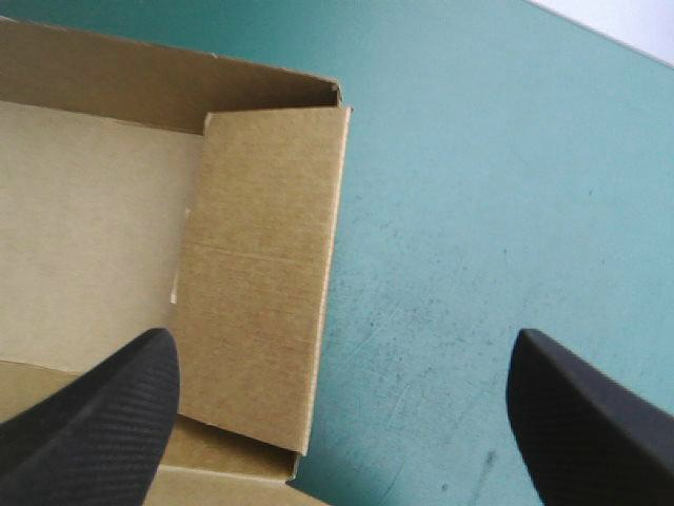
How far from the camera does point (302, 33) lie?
0.432 meters

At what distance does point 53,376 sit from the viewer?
0.343m

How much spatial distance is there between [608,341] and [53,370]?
0.391 meters

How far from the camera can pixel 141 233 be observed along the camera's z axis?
38.0 centimetres

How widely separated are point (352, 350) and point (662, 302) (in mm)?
240

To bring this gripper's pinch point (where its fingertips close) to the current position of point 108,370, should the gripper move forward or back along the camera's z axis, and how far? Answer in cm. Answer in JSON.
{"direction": "back", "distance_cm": 2.5}

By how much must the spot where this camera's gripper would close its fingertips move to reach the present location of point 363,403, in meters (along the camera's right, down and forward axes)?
(0.018, 0.090, 0.243)

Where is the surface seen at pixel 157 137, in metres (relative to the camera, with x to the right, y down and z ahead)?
(-0.136, -0.069, 0.399)

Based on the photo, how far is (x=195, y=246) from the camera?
324 millimetres

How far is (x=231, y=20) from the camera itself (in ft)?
1.411

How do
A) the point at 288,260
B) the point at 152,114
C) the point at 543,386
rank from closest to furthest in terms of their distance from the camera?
the point at 543,386 < the point at 288,260 < the point at 152,114

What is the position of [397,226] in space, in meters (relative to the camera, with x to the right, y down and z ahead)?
(0.047, -0.002, 0.399)

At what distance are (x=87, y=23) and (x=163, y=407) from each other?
400 millimetres

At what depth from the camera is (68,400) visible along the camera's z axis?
87mm

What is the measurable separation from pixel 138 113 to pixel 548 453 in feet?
1.178

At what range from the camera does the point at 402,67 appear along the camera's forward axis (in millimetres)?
431

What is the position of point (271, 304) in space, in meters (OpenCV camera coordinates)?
(-0.036, 0.041, 0.285)

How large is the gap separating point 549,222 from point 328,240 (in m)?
0.216

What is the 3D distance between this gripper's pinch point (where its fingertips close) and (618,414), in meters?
0.059

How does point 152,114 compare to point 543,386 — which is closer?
point 543,386

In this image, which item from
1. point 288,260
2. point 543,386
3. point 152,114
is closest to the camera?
point 543,386

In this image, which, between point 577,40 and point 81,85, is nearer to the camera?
point 81,85

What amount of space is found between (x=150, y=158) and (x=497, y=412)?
31.4 centimetres

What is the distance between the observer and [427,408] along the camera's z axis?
1.206ft

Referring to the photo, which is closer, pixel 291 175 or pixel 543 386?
pixel 543 386

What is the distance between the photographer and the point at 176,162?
39.6cm

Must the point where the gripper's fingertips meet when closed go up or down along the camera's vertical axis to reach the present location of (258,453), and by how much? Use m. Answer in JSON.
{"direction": "down", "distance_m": 0.085}
